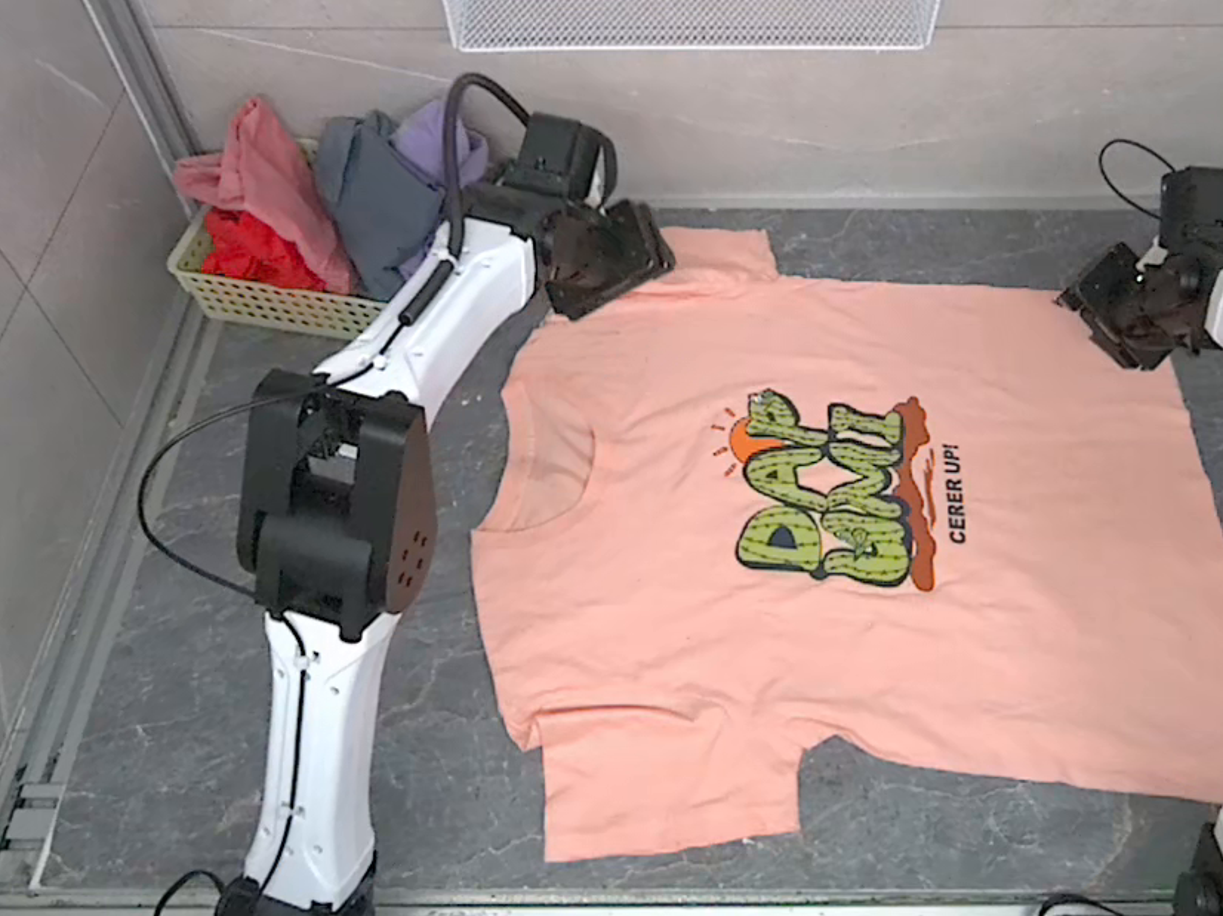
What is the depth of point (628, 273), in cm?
89.5
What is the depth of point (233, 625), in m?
0.924
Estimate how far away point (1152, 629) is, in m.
0.911
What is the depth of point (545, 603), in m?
0.933
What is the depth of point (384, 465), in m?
0.563
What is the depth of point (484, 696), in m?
0.877
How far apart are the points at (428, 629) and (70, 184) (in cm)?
53.8
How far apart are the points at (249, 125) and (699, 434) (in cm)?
55.6
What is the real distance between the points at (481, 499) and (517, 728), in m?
0.214
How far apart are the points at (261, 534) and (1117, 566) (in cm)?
72.7
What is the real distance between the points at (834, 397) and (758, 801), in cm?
38.6
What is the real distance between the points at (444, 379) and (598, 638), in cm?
36.8
